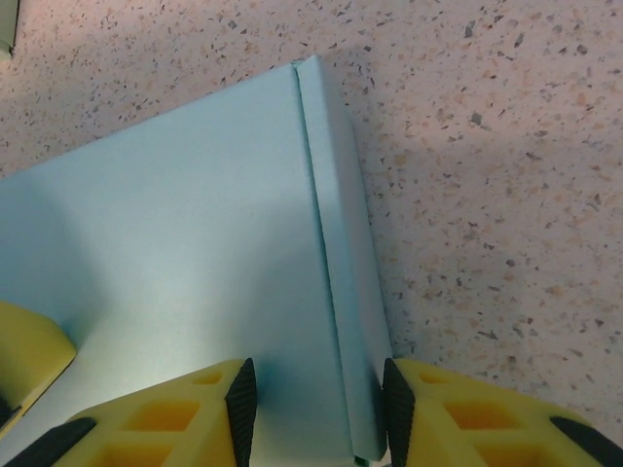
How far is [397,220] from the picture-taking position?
0.129m

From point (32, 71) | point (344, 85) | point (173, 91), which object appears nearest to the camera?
point (344, 85)

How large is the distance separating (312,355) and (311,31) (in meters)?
0.125

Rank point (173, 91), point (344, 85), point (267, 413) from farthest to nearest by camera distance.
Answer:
point (173, 91)
point (344, 85)
point (267, 413)

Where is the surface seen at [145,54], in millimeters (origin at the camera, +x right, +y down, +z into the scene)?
(-81, -88, 183)

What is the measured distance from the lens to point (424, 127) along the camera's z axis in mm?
129

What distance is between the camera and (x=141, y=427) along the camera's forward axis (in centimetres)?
6.7

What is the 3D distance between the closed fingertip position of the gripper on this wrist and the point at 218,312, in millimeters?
32

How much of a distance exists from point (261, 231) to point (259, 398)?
0.043 meters

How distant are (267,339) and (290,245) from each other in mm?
24

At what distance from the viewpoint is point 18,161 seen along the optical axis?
209 mm

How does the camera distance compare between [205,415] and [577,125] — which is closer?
[205,415]

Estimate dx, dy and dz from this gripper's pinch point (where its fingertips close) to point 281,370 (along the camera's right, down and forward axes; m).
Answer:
(-0.009, -0.001, 0.002)

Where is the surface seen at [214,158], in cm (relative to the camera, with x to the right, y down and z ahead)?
(-2.7, -2.2, 10.6)

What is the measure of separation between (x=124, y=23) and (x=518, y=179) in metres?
0.198

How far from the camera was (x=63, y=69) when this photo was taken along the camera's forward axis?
8.04 inches

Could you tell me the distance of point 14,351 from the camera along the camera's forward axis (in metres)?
0.095

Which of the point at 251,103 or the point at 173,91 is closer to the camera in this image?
the point at 251,103

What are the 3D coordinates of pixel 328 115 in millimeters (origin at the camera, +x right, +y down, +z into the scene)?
(4, -32, 100)

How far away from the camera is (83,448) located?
5.6cm

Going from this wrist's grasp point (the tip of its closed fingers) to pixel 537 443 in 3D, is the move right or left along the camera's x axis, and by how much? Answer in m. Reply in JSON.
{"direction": "right", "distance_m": 0.032}

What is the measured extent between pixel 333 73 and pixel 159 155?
0.073 meters

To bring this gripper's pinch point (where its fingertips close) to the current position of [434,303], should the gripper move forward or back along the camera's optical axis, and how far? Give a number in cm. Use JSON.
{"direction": "forward", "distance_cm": 2.8}

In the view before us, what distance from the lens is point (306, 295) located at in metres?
0.093

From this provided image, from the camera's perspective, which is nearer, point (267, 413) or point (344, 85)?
point (267, 413)

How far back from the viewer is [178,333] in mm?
107

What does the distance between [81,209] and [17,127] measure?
0.453 ft
